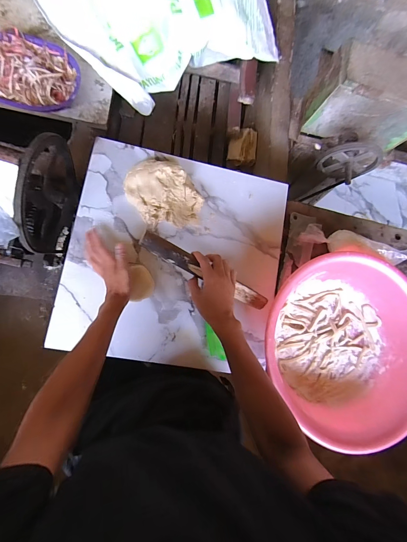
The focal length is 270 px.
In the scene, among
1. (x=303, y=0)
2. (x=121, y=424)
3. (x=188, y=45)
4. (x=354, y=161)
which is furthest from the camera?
(x=303, y=0)

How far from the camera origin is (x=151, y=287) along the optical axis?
61.9 centimetres

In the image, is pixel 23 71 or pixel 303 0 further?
pixel 303 0

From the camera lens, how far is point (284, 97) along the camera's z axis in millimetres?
1053

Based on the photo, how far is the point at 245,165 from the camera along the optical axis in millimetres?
1141

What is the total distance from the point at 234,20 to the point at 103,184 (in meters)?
0.671

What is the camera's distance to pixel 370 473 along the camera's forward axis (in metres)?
1.644

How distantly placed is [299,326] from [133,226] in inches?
18.76

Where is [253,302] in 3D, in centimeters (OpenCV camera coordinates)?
(11.3, 7.1, 61.8)

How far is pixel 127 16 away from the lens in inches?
31.95

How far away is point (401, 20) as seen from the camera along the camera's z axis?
50.91 inches

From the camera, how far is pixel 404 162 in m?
1.701

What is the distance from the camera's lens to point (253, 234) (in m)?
0.705

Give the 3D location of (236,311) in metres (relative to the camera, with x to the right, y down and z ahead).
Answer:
(0.081, 0.098, 0.672)

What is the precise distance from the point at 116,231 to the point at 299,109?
0.789 m

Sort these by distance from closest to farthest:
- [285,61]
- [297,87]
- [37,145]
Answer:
[37,145], [285,61], [297,87]

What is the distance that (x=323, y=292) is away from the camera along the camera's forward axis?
0.721 metres

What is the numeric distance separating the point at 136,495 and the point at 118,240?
490 millimetres

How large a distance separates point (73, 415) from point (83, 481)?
0.104m

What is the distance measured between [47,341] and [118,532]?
0.455 meters

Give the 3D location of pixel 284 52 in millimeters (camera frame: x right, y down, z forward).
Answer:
(314, -847, 1066)

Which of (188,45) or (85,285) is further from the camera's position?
(188,45)
